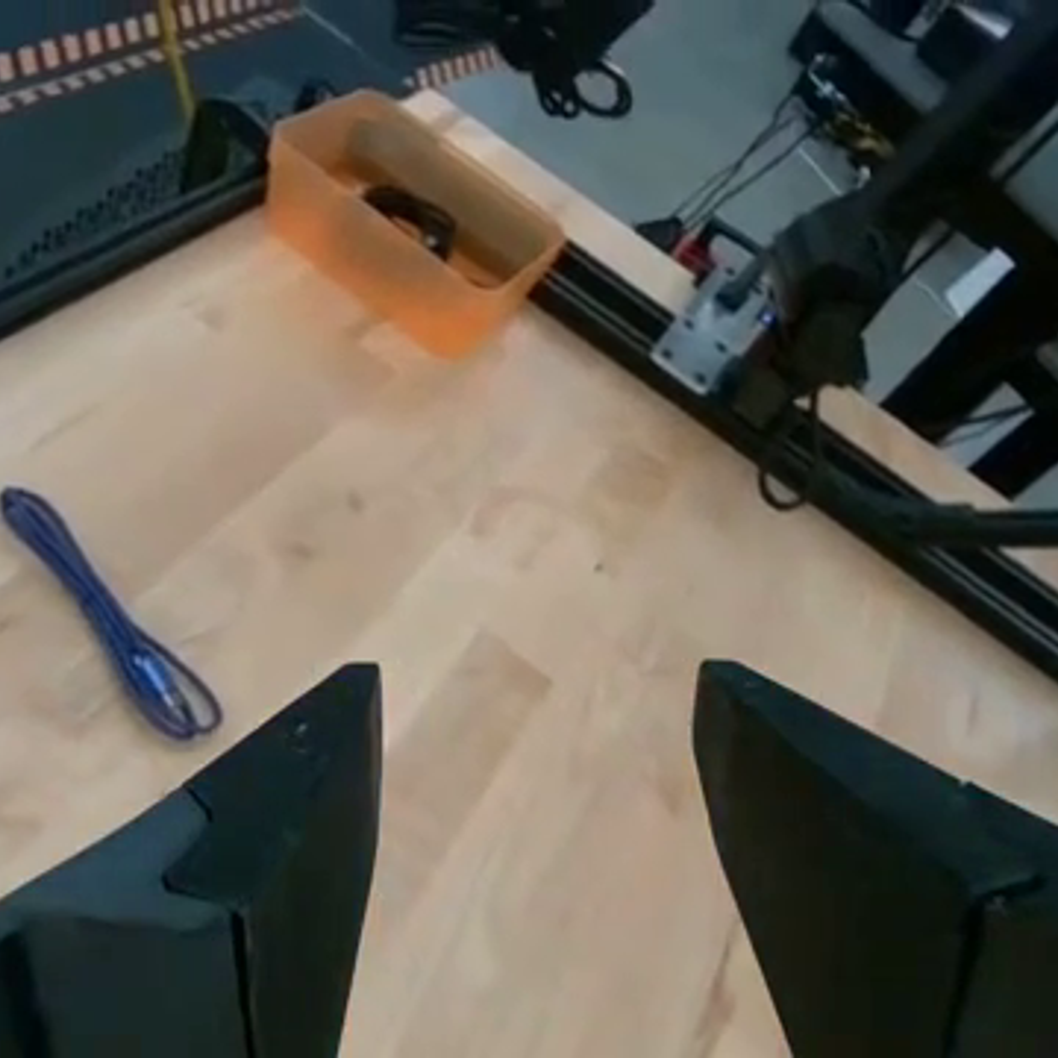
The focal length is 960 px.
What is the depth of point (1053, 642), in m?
0.691
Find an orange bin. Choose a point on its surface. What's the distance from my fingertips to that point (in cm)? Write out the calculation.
Where the fingertips would meet: at (542, 704), depth ≈ 11.0 cm
Orange bin: at (351, 145), depth ≈ 68.5 cm
Ahead = object depth − fingertip depth = 68.5 − 11.0 = 57.5 cm
Right of the fingertips ≈ -8.5 cm
Down from the fingertips ≈ -30.2 cm
Straight-line distance = √(ahead² + right² + down²) = √(57.5² + (-8.5)² + (-30.2)²) = 65.5 cm
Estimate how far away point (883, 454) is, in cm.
77.0
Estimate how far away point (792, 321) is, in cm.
64.5
